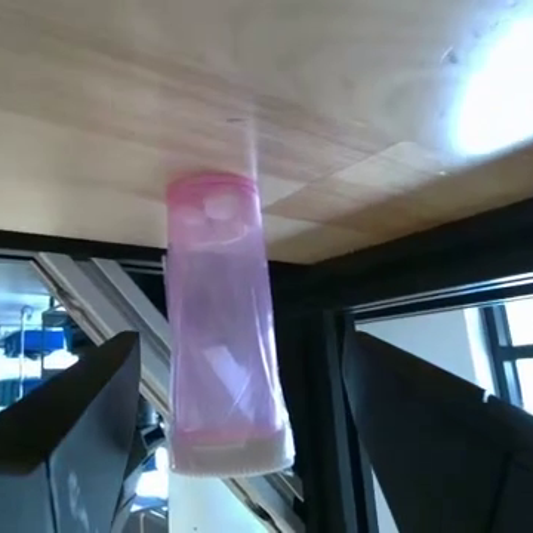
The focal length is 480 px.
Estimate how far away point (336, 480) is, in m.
0.183
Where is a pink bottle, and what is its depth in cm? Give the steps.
Location: (230, 430)
Edge pixels: (210, 174), (233, 475)
Span in the image = √((233 - 210)² + (475 - 174)²) = 302 px
Actual span ≈ 6.3 cm
Distance from the camera = focal length · actual span / span in the image = 480 · 6.3 / 302 = 10.0 cm
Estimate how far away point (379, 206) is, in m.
0.142
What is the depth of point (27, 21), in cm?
6.1
